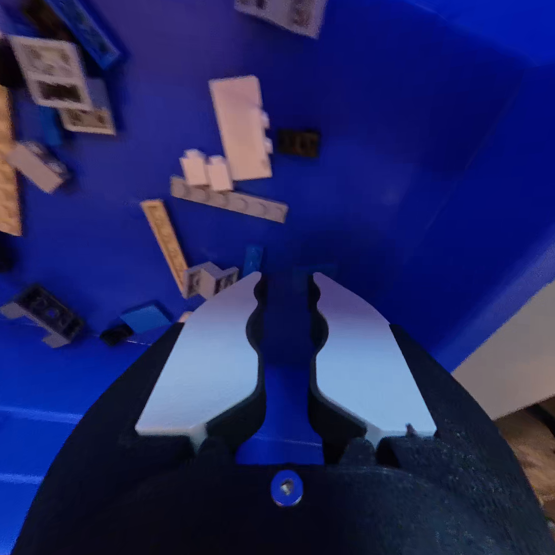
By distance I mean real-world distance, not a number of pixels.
how far is it the spot at pixel (199, 237) to the spot at pixel (85, 441)
Reply in plain English.

3.7 inches

Could you estimate how far the spot at pixel (85, 441) is from the camera? Reply in plain English.

It's 2.3 inches away.

How far off is the spot at pixel (314, 23) from whoever took this picture? Reply in plain English.

I'd estimate 3.3 inches.

